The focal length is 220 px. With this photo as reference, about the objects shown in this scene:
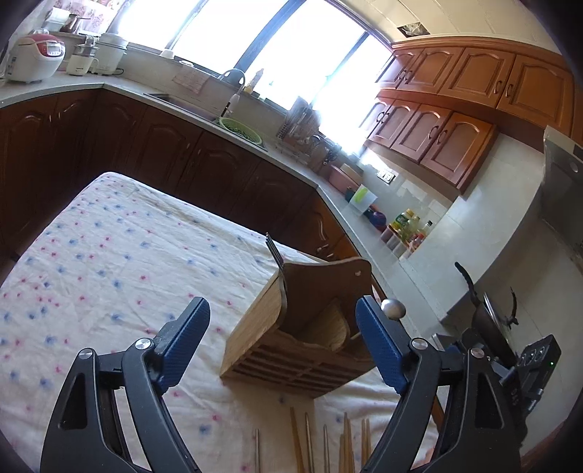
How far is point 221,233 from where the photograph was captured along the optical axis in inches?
17.04

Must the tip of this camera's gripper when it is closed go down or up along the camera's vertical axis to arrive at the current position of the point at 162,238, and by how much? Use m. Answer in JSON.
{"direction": "up", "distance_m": 0.035}

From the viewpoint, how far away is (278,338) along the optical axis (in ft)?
0.57

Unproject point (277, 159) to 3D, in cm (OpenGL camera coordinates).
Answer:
(-1.5, 44.0, -120.0)

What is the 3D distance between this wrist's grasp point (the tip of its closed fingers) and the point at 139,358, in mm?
87

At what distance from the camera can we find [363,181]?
5.953 ft

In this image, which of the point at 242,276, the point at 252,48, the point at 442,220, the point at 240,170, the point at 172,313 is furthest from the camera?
the point at 252,48

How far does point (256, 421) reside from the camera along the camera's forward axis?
19.0 cm

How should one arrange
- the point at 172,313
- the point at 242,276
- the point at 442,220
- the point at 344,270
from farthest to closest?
the point at 442,220
the point at 242,276
the point at 172,313
the point at 344,270

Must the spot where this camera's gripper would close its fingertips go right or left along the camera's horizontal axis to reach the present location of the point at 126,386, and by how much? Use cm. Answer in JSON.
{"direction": "left", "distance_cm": 4.9}

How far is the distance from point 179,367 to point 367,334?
0.09m

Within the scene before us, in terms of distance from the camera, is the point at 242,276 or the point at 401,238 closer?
the point at 242,276

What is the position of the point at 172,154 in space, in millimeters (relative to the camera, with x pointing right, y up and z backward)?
(-577, 450, -1046)

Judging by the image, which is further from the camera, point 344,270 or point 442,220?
point 442,220

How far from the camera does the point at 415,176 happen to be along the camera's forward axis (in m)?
1.31

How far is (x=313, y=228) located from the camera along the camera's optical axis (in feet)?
3.77

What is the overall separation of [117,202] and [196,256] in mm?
181

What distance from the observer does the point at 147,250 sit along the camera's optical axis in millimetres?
292

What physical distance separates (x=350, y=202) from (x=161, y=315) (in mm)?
1239

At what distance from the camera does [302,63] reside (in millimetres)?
1428

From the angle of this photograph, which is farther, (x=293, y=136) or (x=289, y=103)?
(x=289, y=103)

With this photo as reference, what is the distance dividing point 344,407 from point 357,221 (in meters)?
0.96

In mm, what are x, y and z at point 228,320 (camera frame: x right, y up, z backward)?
(-72, -113, -292)

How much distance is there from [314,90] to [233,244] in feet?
5.72

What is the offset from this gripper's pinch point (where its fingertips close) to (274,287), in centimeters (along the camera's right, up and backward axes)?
(-0.6, -1.0, -7.3)

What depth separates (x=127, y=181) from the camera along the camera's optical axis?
370 millimetres

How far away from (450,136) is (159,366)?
4.403ft
